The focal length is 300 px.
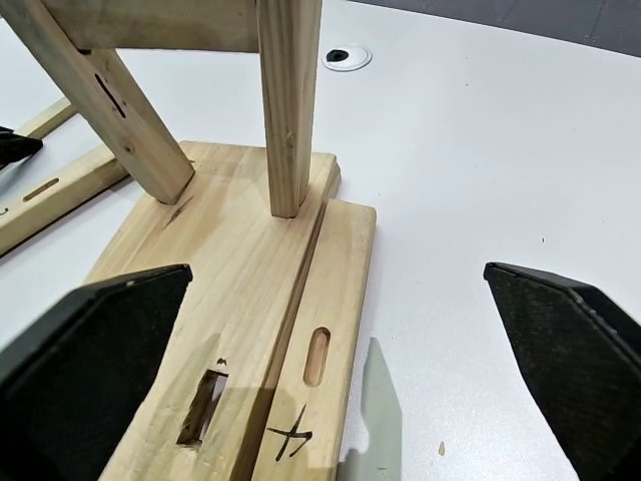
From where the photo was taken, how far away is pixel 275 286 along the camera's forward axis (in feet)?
0.604

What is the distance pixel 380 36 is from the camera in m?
0.365

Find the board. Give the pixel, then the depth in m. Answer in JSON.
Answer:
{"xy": [221, 261], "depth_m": 0.197}

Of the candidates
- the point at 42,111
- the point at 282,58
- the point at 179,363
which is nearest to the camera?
the point at 282,58

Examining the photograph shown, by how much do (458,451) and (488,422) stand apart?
2.2cm

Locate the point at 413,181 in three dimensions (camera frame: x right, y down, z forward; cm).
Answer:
(6.8, -6.0, 24.8)

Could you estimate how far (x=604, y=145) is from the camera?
0.244 m

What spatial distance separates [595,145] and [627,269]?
0.114 metres

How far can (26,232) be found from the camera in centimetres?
25.5

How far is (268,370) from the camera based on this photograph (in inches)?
6.30

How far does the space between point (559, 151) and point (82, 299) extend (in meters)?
0.313

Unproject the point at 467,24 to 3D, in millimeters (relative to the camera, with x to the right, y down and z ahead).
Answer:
(161, -273, 358)

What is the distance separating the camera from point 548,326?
0.234 ft

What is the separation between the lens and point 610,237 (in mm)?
204

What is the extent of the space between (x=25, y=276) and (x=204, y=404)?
0.690 feet

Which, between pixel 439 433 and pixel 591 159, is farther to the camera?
pixel 591 159

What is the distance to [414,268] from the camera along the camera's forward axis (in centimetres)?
20.9

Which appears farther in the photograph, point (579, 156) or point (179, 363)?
point (579, 156)
